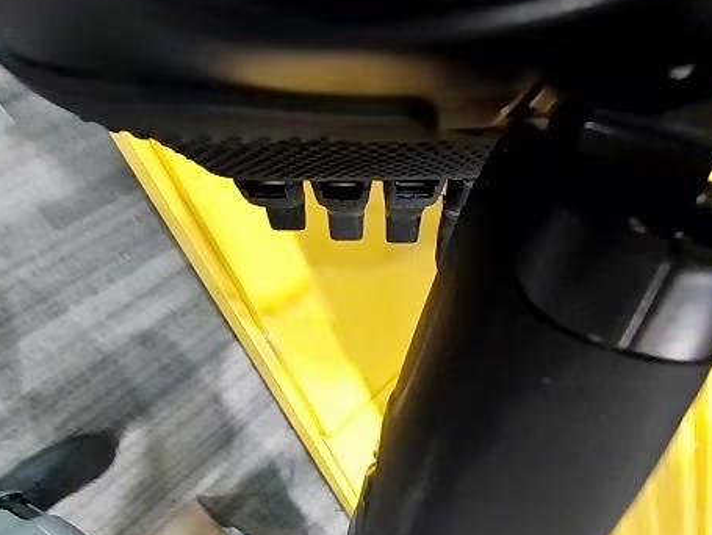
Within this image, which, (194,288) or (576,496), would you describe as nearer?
(576,496)

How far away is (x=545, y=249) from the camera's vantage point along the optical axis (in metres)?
0.058

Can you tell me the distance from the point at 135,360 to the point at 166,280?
0.111 meters

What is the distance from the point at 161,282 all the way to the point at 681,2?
2.212 ft

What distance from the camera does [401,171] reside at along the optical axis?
0.290ft

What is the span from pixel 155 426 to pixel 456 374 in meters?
0.694

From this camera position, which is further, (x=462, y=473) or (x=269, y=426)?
(x=269, y=426)

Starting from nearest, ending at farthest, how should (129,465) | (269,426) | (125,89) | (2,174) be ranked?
1. (125,89)
2. (2,174)
3. (129,465)
4. (269,426)

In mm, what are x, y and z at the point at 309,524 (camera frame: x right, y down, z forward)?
(-84, 465, 862)

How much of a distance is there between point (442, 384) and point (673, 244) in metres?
0.035

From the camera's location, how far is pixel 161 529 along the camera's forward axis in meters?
0.660

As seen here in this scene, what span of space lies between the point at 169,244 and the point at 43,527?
1.167ft

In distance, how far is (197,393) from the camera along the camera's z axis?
693mm

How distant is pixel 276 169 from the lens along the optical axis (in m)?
0.089

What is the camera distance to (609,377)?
0.058 meters

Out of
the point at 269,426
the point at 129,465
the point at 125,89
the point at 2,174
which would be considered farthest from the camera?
the point at 269,426

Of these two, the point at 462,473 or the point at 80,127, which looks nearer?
the point at 462,473

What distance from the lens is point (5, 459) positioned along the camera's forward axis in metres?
0.582

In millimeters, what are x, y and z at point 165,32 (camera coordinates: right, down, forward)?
(-21, -26, 54)

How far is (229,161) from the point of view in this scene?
8.4 cm

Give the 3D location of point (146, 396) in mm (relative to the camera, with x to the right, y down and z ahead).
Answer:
(-281, 174, 654)

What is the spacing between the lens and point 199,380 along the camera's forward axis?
2.272 feet

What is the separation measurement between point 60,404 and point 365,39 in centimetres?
68.9
